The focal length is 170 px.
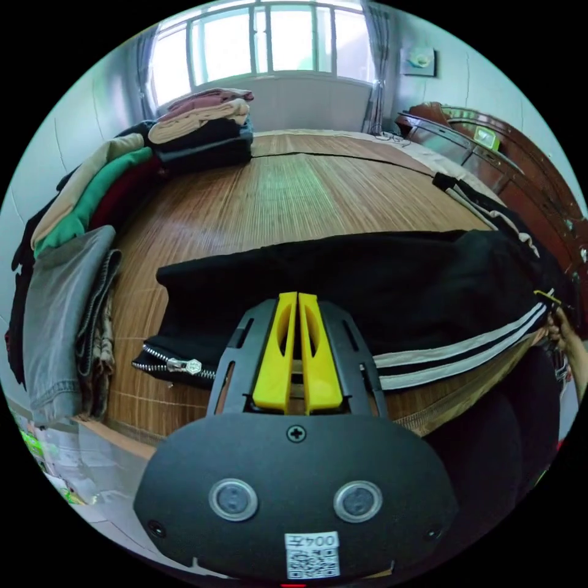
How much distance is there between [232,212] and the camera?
0.30m

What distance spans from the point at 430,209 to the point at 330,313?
1.624 feet

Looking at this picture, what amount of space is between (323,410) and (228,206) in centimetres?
38.5

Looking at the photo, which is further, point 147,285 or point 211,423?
point 147,285

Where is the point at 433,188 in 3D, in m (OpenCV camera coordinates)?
(0.528, -0.431, 0.456)

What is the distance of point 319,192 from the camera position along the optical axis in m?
0.35

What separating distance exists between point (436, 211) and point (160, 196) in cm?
83.7

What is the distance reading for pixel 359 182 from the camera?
397 mm

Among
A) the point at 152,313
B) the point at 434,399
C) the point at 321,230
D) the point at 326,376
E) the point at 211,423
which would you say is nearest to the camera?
the point at 211,423

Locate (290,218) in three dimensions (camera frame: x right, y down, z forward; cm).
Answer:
(-1.4, -14.6, 28.9)

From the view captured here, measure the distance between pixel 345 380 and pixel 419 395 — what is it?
145 millimetres

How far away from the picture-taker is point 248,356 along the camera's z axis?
76 mm

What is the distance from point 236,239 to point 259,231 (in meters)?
0.04

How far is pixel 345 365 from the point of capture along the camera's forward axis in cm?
7.4

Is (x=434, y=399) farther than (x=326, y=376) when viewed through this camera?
Yes

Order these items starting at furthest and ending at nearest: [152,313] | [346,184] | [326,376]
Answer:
[346,184] > [152,313] > [326,376]

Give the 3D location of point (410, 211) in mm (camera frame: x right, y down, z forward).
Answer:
(267, -209, 328)

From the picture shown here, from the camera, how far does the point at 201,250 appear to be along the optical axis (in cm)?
24.6

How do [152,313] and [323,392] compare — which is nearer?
[323,392]

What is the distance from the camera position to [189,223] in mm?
289

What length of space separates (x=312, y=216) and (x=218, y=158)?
490 millimetres

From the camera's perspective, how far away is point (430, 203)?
0.37 metres

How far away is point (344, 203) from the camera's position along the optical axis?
32.3 cm
